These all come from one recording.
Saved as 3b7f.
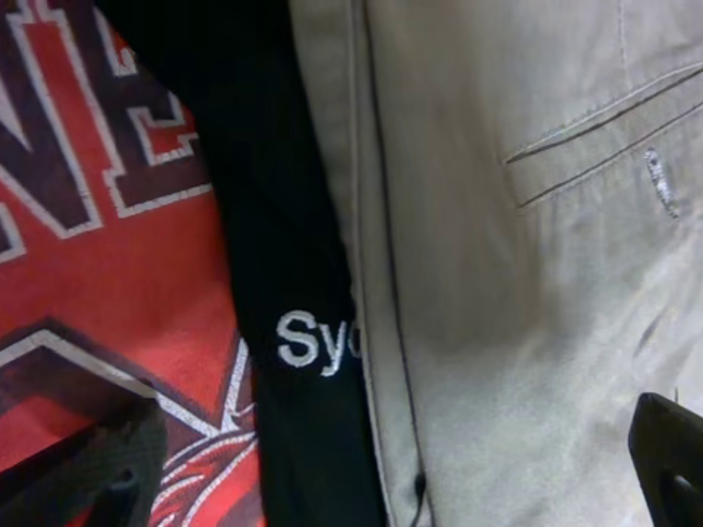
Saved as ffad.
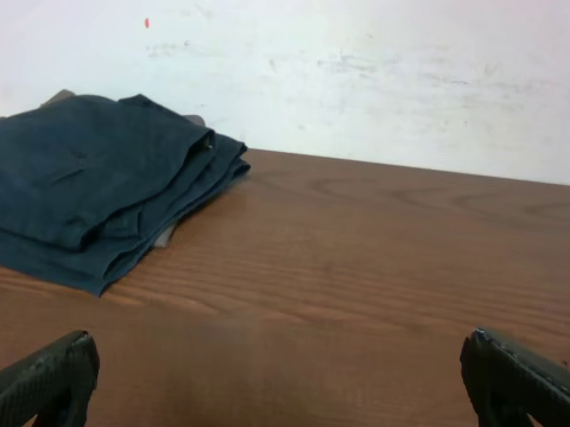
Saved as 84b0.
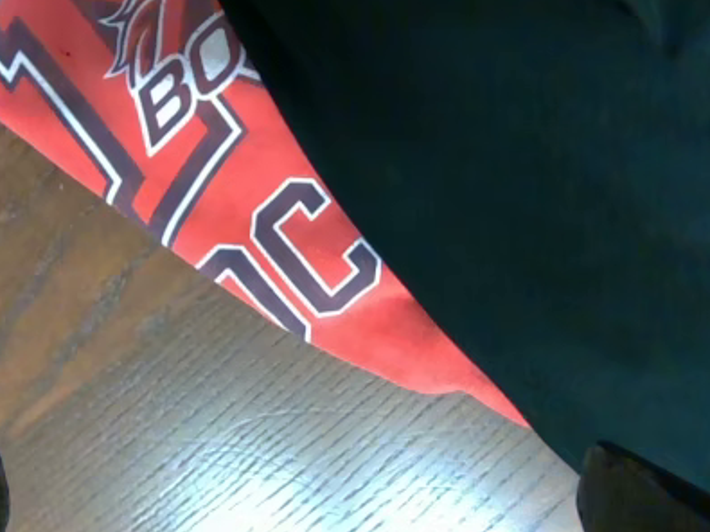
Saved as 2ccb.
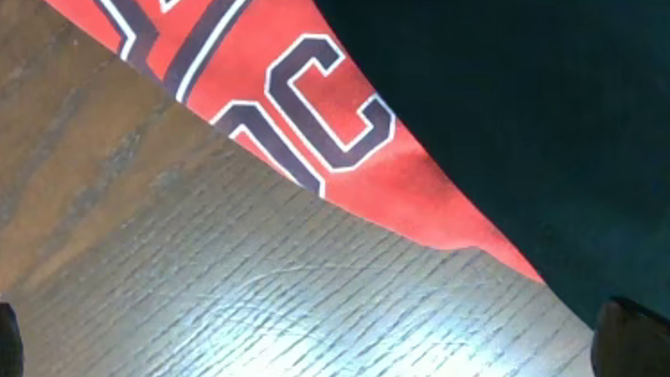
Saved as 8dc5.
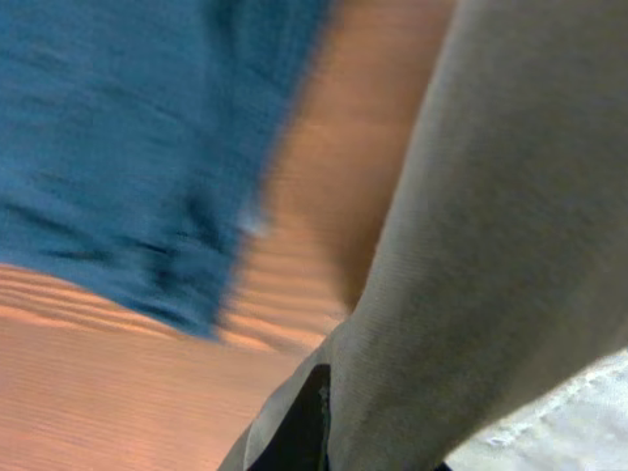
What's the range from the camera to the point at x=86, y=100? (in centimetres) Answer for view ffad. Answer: 48.6
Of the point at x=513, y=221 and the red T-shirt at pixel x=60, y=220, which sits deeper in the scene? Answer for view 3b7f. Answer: point at x=513, y=221
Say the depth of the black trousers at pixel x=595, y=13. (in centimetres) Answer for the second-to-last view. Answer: 20.2
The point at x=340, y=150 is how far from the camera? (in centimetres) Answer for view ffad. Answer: 60.6
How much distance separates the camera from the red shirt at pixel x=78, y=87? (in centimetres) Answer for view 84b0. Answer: 18.9
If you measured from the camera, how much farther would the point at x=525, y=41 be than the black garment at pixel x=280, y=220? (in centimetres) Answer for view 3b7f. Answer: 2.0
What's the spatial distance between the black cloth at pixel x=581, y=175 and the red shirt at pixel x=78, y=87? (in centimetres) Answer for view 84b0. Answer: 17.6
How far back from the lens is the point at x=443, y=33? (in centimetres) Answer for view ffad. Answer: 51.4
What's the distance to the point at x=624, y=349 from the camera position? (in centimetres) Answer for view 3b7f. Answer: 13.4
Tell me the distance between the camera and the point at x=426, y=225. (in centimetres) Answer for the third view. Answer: 20.8
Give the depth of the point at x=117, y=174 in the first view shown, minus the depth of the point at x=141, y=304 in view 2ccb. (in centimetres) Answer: -13.4
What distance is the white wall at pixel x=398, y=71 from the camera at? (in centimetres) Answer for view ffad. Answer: 54.0
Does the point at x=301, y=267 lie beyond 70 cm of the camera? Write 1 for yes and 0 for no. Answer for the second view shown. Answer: 0
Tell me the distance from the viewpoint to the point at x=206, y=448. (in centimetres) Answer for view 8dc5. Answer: 29.1
